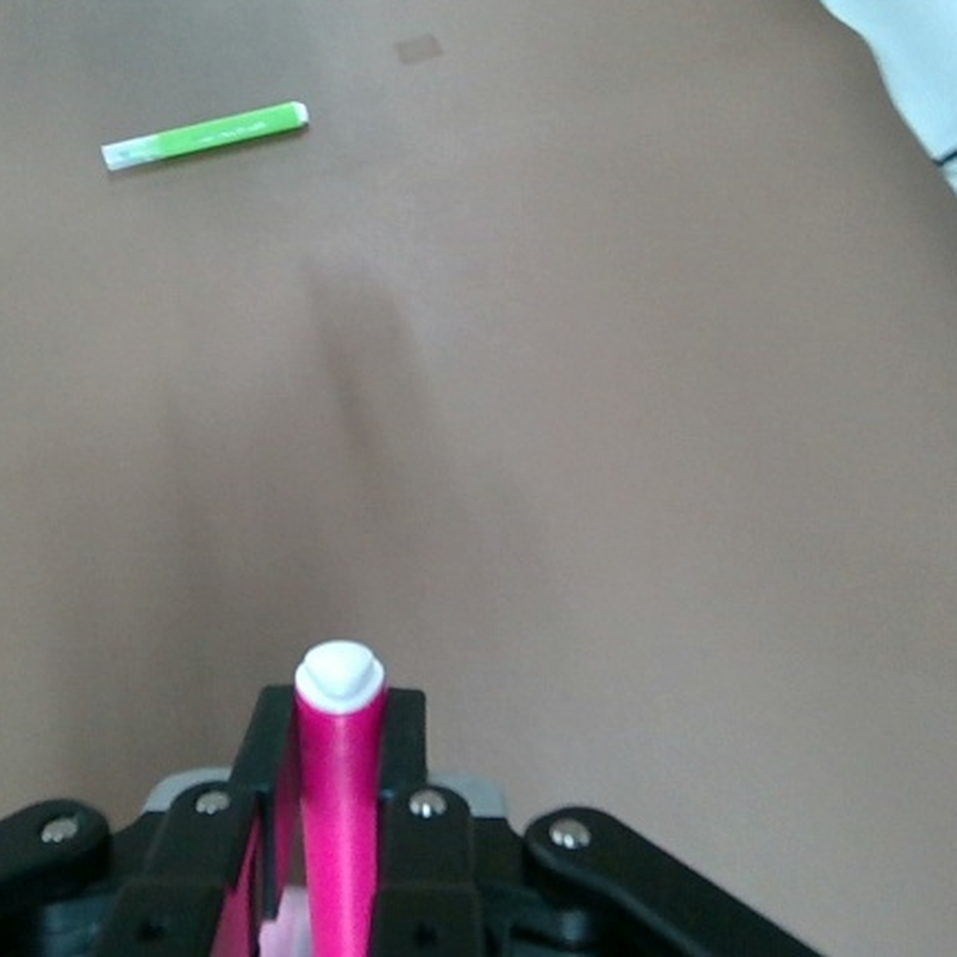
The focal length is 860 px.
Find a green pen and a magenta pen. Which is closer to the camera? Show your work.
Green pen: pixel (281, 117), depth ≈ 55.0 cm
Magenta pen: pixel (340, 682), depth ≈ 14.2 cm
Compare the depths: 14.2 < 55.0
Closer: magenta pen
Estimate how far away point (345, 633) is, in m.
0.408
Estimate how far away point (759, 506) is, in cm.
42.7
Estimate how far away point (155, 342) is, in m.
0.485
